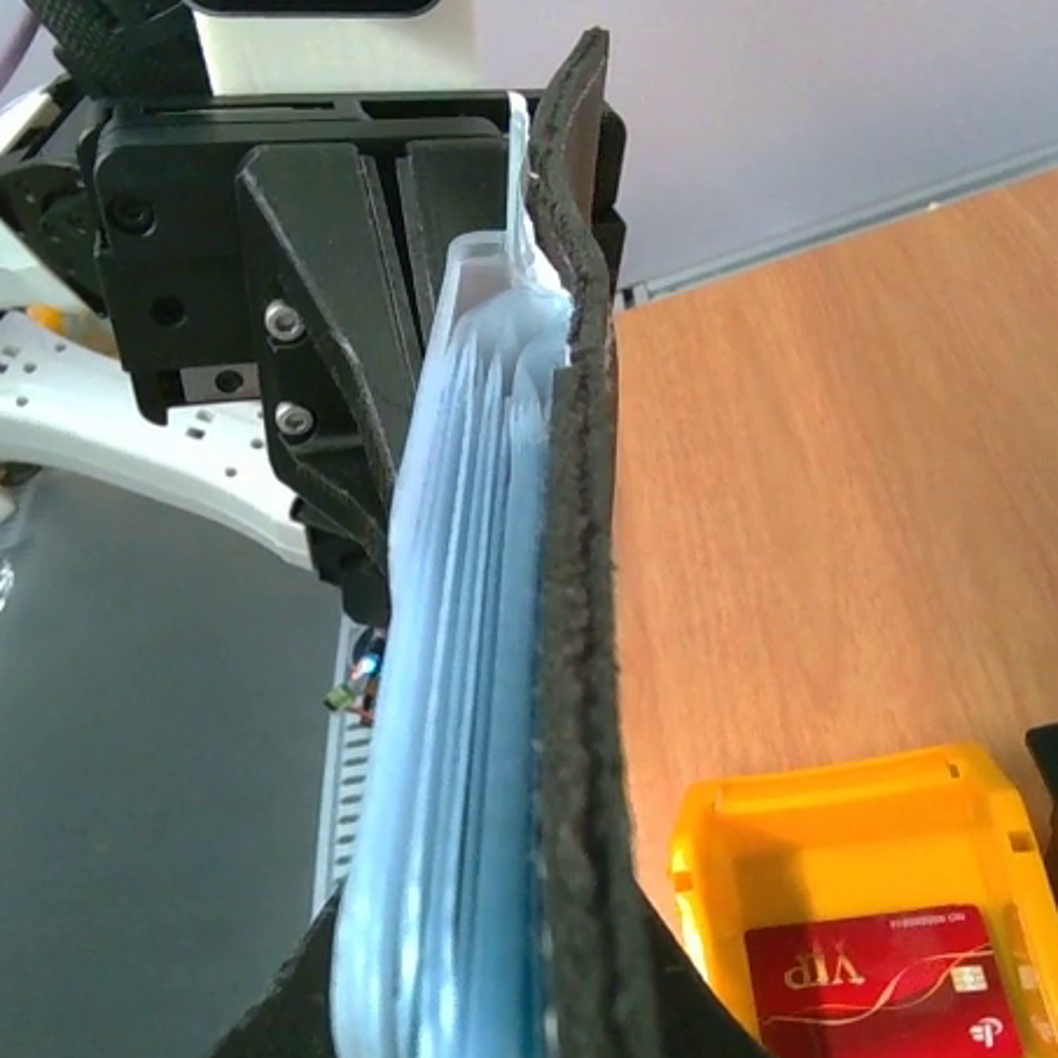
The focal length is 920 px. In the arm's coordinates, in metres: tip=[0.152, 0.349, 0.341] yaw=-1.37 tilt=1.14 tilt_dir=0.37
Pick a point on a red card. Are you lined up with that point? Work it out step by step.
Red card: pixel (895, 991)
Where the gripper would land, going straight down: below the image
Gap right in the image ≈ 0.043 m
Gap up in the image ≈ 0.049 m
Image right, in the arm's axes = (cos(yaw), sin(yaw)) = (cos(-1.37), sin(-1.37)) = (0.199, -0.980)
Image up, in the arm's axes = (-sin(yaw), cos(yaw)) = (0.980, 0.199)
Move = gap right × image right + gap up × image up = 0.043 × (0.199, -0.980) + 0.049 × (0.980, 0.199) = (0.057, -0.032) m
New position = tip + move = (0.152, 0.349) + (0.057, -0.032) = (0.209, 0.317) m
Distance to move = √(0.057² + (-0.032)²) = 0.065 m
Lined up (within 0.02 m)? 0.065 ≥ 0.02, so no
